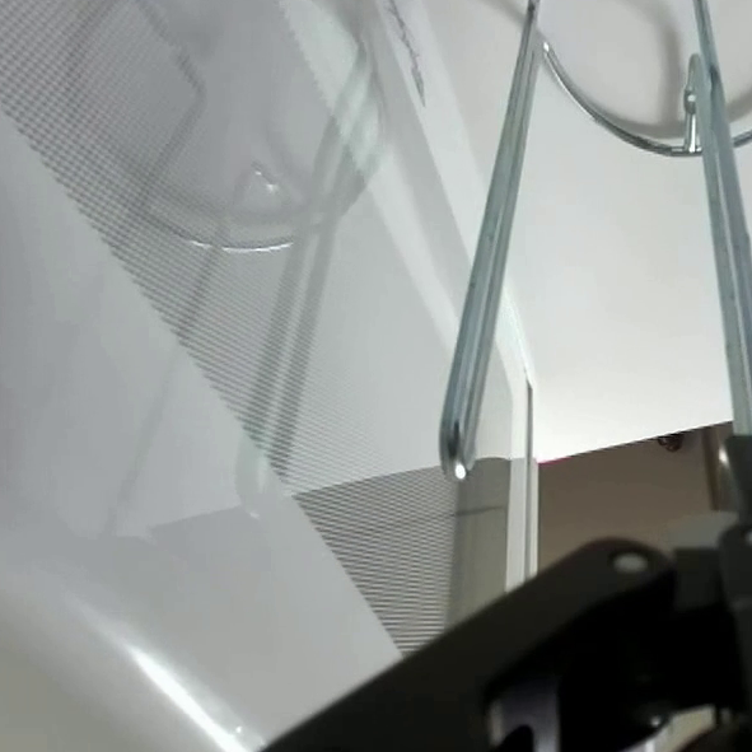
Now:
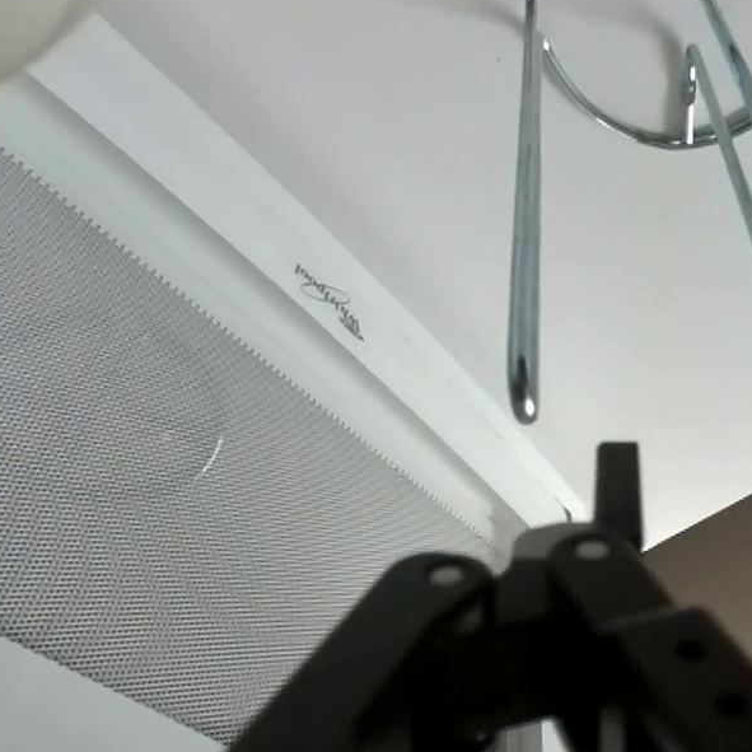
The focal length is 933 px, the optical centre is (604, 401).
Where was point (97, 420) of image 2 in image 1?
[174, 47]
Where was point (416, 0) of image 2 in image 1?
out of view
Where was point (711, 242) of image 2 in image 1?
out of view
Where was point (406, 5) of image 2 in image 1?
out of view
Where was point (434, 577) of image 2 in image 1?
on the gripper
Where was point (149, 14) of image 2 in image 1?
out of view
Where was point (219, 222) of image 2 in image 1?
out of view
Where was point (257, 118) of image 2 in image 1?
out of view
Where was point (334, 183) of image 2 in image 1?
out of view
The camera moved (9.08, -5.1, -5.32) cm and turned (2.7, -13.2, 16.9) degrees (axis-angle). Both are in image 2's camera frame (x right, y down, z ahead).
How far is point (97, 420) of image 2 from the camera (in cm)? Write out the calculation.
Match in image 1: (174, 47)
Lens distortion: small
With the camera's turn undone = (174, 47) rotated by (-2.7, 13.2, -16.9) degrees = (347, 219)
Disparity in x = 347 - 97 = 250 px
Pixels from centre = 347 - 604 = -257 px
Depth = (focal length × move right - pixels from centre × move ahead) / disparity = (933 × 9.08 - (-257) × (-5.32)) / 250 = (8471.64 - 1367.24) / 250 = 7104.4 / 250 = 28.4 cm
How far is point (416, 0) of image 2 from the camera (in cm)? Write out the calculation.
Match in image 1: out of view, so can't triangulate
Depth ≈ 36.3 cm
